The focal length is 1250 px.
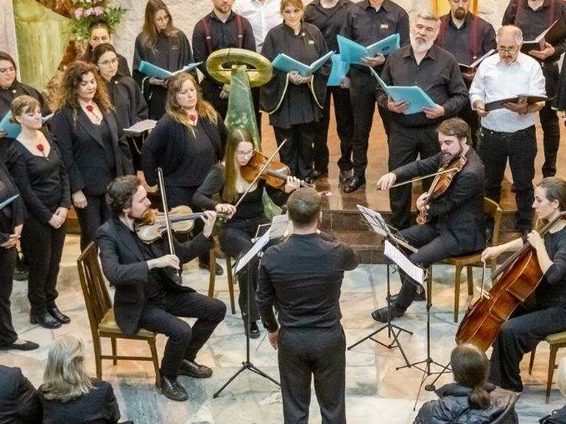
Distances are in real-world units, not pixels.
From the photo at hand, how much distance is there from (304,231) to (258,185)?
6.26ft

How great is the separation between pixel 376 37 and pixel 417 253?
7.09 feet

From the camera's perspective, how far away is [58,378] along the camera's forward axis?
535 cm

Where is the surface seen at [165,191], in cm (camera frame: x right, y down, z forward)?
(-72, -13, 771)

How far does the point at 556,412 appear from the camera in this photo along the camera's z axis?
17.2 feet

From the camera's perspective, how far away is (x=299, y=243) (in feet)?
18.0

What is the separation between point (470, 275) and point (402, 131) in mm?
1281

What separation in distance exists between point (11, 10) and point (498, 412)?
7.72m

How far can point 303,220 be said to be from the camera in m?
5.47

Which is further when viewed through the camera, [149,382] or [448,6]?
[448,6]

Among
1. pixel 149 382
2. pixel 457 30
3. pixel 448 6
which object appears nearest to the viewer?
pixel 149 382

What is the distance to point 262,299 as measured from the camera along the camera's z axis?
5.67 meters

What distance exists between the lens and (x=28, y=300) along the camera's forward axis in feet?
26.8

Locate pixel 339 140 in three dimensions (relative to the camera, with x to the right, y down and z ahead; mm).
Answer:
(459, -580, 10123)

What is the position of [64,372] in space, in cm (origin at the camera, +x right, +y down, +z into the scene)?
(-92, 67, 534)

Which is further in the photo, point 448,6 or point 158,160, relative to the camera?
point 448,6

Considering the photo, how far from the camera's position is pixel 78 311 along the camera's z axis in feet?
26.7

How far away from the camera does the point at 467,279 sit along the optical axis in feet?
27.2

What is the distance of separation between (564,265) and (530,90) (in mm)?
1940

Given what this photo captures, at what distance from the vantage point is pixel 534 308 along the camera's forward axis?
657 centimetres

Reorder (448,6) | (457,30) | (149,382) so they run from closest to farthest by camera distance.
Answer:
(149,382) < (457,30) < (448,6)

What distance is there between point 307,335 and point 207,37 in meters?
3.80
